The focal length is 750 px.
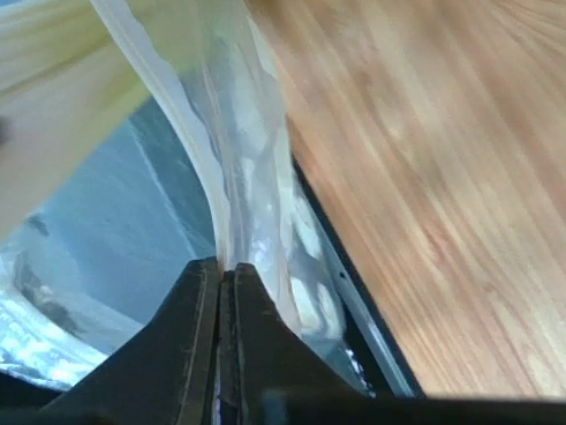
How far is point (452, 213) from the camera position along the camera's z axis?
0.284 m

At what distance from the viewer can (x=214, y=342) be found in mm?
104

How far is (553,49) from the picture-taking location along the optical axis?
224mm

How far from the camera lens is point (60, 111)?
6.71 inches

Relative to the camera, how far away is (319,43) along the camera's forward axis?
1.031ft

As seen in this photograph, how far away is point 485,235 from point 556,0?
3.50 inches

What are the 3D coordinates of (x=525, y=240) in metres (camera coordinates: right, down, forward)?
(0.081, 0.009, 0.259)

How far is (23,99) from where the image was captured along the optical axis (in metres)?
0.165

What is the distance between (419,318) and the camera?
32.5 cm

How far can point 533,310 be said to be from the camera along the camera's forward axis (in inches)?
10.53

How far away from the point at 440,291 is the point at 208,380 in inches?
9.01

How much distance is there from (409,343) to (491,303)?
0.204ft

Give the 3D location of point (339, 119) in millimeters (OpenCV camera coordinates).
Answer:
(24, -40, 322)

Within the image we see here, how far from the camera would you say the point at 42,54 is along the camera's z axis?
0.171m

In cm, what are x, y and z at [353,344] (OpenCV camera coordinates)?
(3.4, 6.5, 37.6)

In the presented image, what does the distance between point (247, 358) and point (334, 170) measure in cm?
24.9

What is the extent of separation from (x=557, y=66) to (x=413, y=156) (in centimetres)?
7.6
